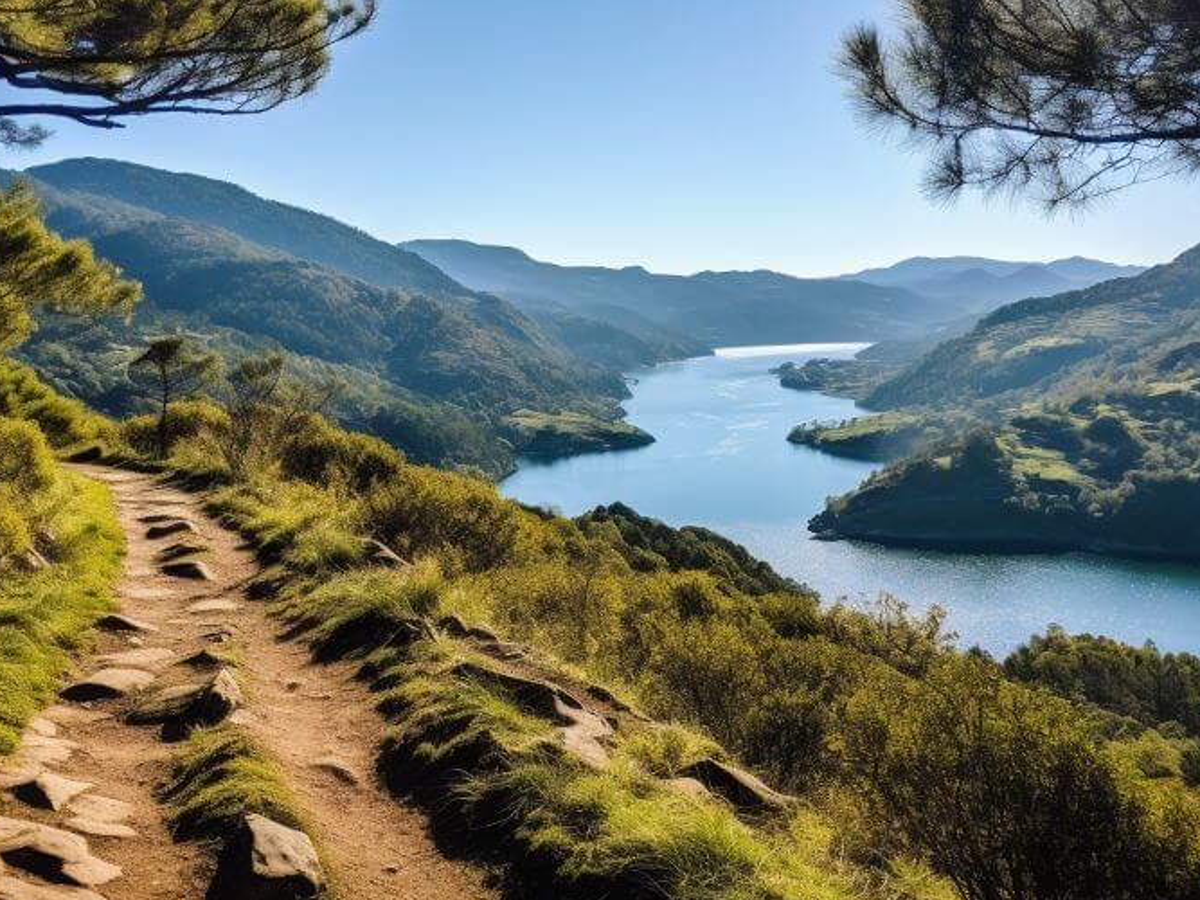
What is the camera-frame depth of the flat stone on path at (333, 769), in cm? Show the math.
Edges: (315, 760), (360, 784)
True size parallel to the image plane ≈ 28.5 cm
Size in the image = √((360 - 315)² + (784 - 760)²) = 51 px
Focal length ≈ 840 px
Depth = focal length × true size / size in the image = 840 × 28.5 / 51 = 469.4 cm
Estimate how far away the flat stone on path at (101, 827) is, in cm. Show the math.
Edges: (63, 822), (137, 835)
True size parallel to the image plane ≈ 33.7 cm
Size in the image = √((137 - 63)² + (835 - 822)²) = 75 px
Depth = focal length × true size / size in the image = 840 × 33.7 / 75 = 377.4 cm
